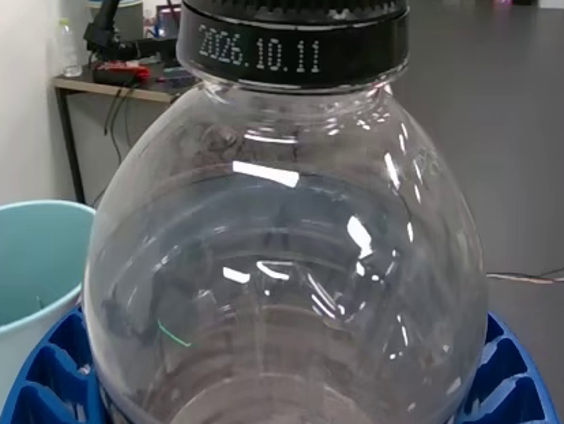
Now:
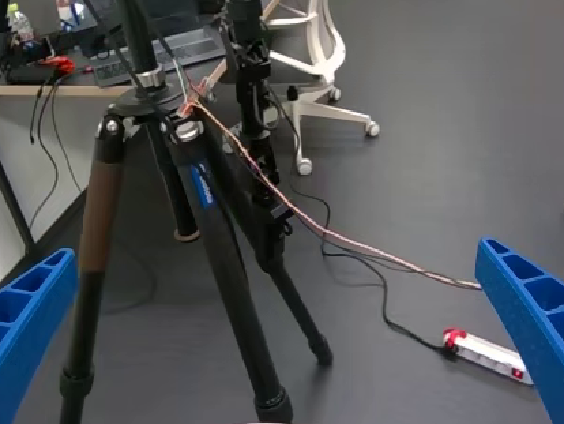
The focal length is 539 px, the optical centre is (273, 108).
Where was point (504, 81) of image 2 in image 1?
[547, 149]
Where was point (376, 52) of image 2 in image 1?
[427, 107]
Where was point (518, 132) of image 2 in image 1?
[551, 198]
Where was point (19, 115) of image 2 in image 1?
[97, 112]
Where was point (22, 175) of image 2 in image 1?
[90, 164]
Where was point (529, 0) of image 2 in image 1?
out of view
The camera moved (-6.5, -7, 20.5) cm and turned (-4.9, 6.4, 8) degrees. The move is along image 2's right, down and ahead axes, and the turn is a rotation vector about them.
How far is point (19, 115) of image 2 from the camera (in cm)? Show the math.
Match in image 1: (97, 112)
Lens distortion: small
Without the rotation = (97, 112) rotated by (4.9, -6.4, -8) degrees = (27, 95)
Shift in y = 95 − 115 = -20 px
Pixels from centre = 95 − 108 = -13 px
Depth = (focal length × move down − pixels from centre × move ahead) ÷ shift = (539 × (-7) − (-13) × 20.5) ÷ (-20) = (-3773 − (-266.5)) ÷ (-20) = -3506.5 ÷ (-20) = 175.3 cm
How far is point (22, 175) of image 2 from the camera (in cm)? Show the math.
Match in image 1: (90, 164)
Lens distortion: small
Without the rotation = (90, 164) rotated by (4.9, -6.4, -8) degrees = (29, 149)
Shift in y = 149 − 175 = -26 px
Pixels from centre = 149 − 108 = 41 px
Depth = (focal length × move down − pixels from centre × move ahead) ÷ shift = (539 × (-7) − 41 × 20.5) ÷ (-26) = (-3773 − 840.5) ÷ (-26) = -4613.5 ÷ (-26) = 177.4 cm
